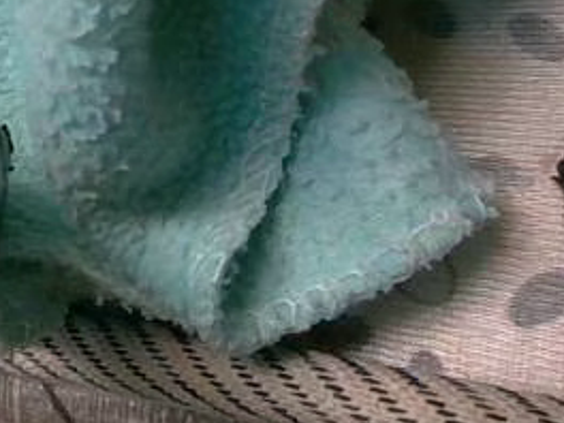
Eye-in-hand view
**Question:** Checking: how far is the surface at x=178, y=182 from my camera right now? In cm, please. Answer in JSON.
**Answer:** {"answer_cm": 9.0}

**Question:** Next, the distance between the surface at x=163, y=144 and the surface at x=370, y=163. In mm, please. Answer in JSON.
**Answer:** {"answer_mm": 23}

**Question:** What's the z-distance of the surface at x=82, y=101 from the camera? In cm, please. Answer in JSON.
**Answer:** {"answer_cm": 7.6}

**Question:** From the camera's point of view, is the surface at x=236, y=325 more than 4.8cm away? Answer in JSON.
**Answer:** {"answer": true}

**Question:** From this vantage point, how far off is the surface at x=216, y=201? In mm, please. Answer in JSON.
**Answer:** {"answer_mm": 91}

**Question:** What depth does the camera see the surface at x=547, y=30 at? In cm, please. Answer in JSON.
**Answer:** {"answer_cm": 10.6}

